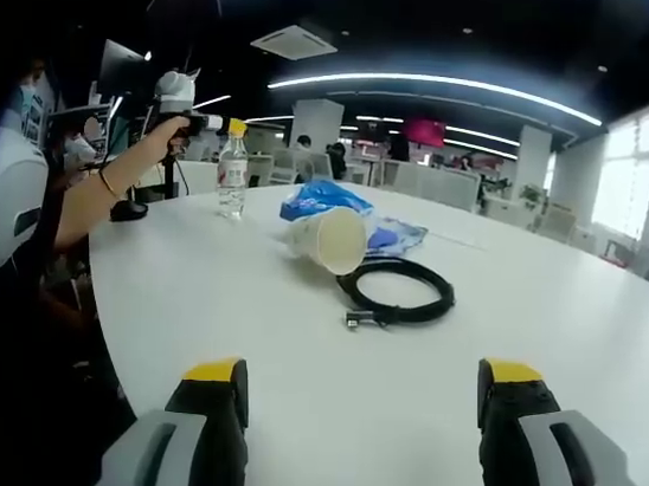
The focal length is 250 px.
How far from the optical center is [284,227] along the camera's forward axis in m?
0.469

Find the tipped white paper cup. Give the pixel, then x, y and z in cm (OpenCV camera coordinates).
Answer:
(328, 239), at (0.5, -0.4, 27.1)

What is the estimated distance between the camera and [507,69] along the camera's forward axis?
2.209 m

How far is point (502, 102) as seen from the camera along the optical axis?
10.996 feet

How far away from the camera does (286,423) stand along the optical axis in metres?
0.119

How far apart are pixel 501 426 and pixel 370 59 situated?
4.599m

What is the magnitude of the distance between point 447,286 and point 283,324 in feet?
0.640

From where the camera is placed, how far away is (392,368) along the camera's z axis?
0.169 m

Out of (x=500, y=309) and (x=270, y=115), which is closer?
(x=500, y=309)

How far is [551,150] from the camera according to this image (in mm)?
3570

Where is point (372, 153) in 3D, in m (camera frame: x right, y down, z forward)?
(0.765, -1.503, 3.950)

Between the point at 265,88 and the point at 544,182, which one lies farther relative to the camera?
the point at 265,88

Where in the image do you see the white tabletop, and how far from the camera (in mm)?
[252, 318], 214 mm

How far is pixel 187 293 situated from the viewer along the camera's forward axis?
233 mm

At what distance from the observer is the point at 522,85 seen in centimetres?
237.2

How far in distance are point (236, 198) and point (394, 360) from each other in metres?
0.432

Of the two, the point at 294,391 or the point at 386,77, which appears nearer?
the point at 294,391

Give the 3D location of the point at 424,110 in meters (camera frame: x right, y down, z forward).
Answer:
(2.058, -2.909, 4.595)

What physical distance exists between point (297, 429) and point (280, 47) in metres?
4.656
